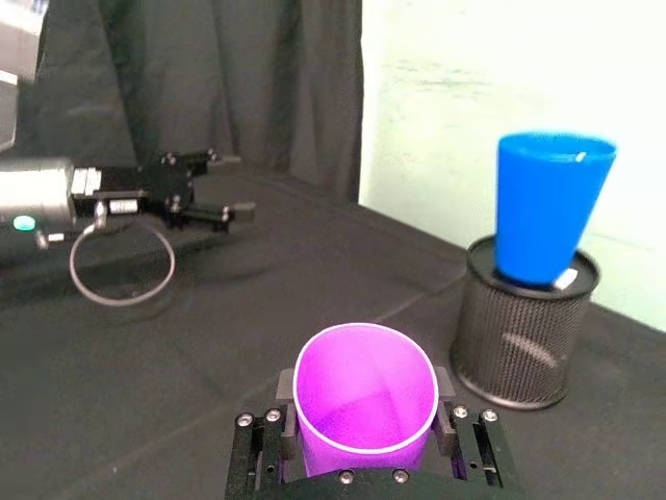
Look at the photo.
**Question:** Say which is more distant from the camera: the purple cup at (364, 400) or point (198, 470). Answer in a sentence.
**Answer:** Seen from the camera, of the purple cup at (364, 400) and point (198, 470) the further one is point (198, 470).

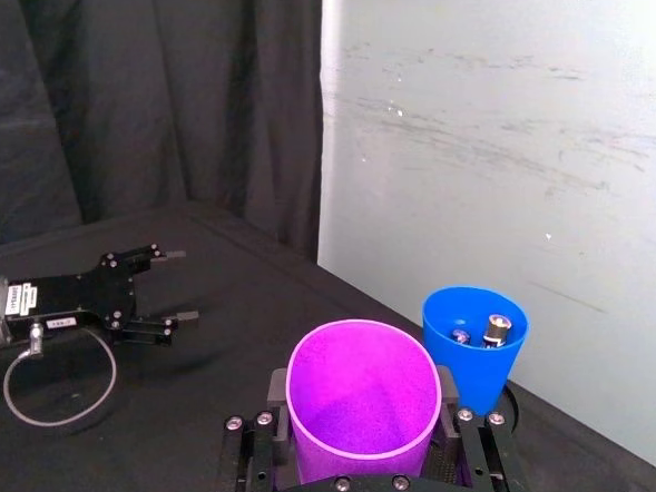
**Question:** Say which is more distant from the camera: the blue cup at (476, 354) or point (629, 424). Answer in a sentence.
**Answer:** Seen from the camera, of the blue cup at (476, 354) and point (629, 424) the further one is point (629, 424).

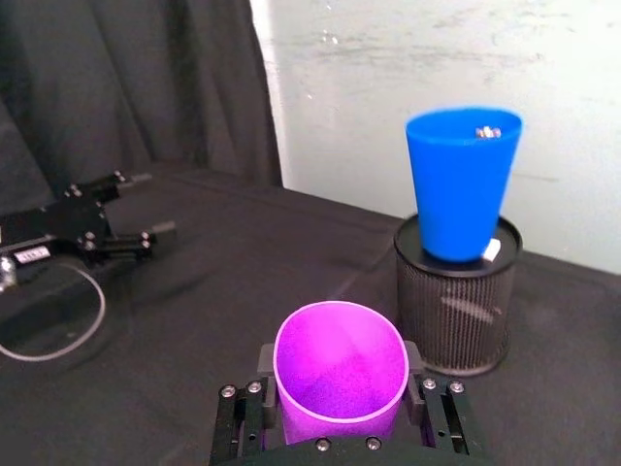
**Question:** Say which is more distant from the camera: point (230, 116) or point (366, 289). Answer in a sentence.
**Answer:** Seen from the camera, of point (230, 116) and point (366, 289) the further one is point (230, 116).

